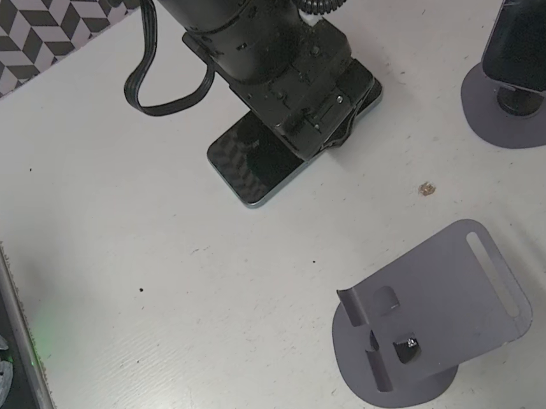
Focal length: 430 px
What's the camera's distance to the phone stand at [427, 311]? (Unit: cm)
22.5cm
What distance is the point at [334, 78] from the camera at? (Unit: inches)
11.4in
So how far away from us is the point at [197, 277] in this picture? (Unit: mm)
336mm
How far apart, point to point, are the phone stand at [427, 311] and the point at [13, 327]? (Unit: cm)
32.8cm
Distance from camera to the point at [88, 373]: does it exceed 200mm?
yep
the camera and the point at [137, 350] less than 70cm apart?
yep
